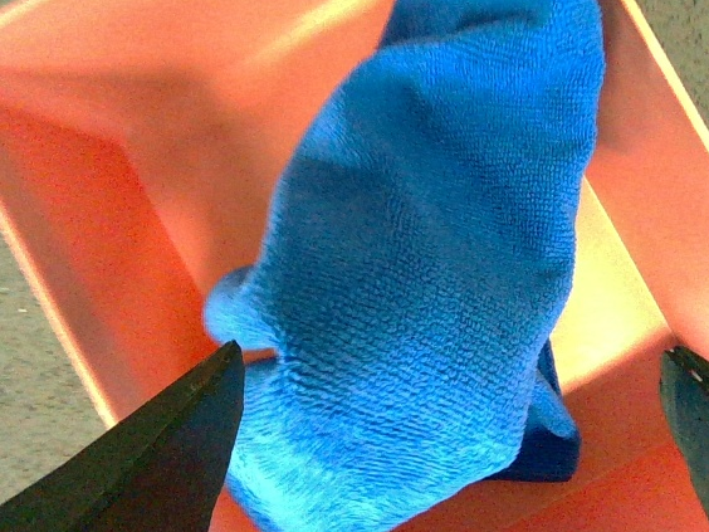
Measured left/right from the fingertips, the salmon-pink bin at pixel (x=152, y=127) sits 16.0 centimetres left.
The distance separating the bright blue towel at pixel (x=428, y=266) from the fingertips is 6.2 centimetres.
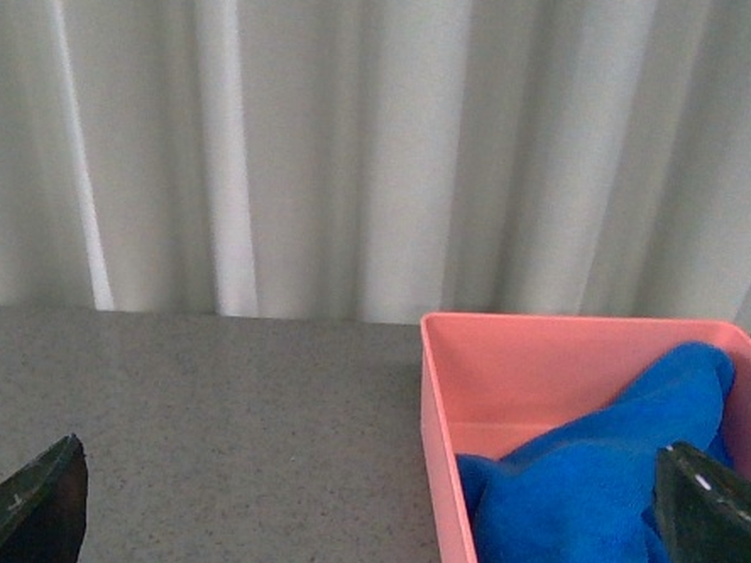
Measured left/right from the fingertips, the towel at pixel (x=574, y=562) sits 13.2 centimetres right.
